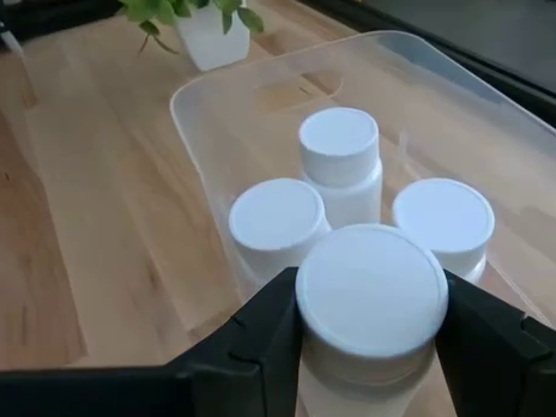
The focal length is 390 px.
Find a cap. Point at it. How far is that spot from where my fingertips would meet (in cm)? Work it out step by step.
Where the fingertips would meet: pixel (374, 284), depth ≈ 10.9 cm
Cap: pixel (340, 130), depth ≈ 17.6 cm
Forward = object depth − fingertip depth = 17.6 − 10.9 = 6.7 cm
Right of the fingertips ≈ -0.8 cm
Down from the fingertips ≈ -5.8 cm
Straight-line distance = √(forward² + right² + down²) = √(6.7² + (-0.8)² + (-5.8)²) = 8.9 cm
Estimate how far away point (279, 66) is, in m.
0.372
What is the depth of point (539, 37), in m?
2.332
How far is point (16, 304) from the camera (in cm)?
21.0
